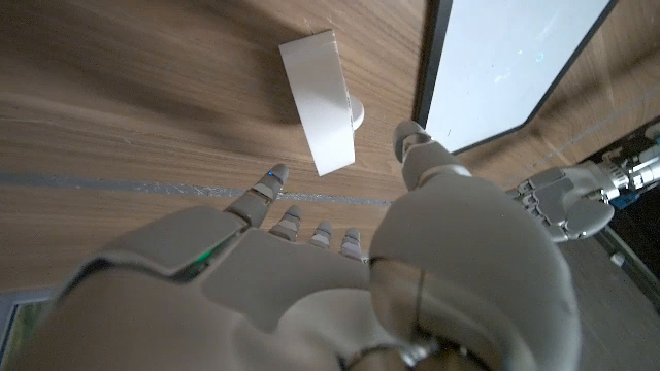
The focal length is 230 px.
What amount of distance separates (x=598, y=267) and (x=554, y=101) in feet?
6.158

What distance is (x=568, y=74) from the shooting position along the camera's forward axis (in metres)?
0.329

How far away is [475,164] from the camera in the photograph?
0.466m

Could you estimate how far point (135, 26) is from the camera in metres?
0.144

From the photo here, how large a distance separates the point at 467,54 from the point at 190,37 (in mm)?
250

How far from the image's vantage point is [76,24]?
0.135 meters

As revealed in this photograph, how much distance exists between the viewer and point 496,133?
377 millimetres

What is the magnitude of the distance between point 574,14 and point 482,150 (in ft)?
0.699

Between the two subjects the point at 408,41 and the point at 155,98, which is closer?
the point at 155,98

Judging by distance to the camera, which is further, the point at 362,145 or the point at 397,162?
the point at 397,162

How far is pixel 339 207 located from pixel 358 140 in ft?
0.527

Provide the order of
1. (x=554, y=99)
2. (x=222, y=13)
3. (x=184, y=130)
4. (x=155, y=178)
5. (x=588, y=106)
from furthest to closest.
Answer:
1. (x=588, y=106)
2. (x=554, y=99)
3. (x=155, y=178)
4. (x=184, y=130)
5. (x=222, y=13)

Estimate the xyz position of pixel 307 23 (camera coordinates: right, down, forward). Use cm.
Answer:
(-2.0, -11.9, 17.3)

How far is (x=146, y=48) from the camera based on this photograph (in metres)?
0.154

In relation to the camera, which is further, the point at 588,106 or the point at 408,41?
the point at 588,106

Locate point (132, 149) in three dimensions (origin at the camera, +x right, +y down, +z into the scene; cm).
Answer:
(-18.3, -3.7, 20.8)

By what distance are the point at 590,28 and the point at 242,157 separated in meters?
0.418

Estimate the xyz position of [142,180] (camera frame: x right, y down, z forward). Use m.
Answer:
(-0.199, -0.012, 0.238)

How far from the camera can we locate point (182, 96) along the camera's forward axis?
18.5cm

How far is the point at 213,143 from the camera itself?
0.755 feet

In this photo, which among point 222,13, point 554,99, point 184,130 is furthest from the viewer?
point 554,99

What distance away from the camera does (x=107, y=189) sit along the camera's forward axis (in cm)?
23.3

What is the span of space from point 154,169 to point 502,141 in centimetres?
53.3
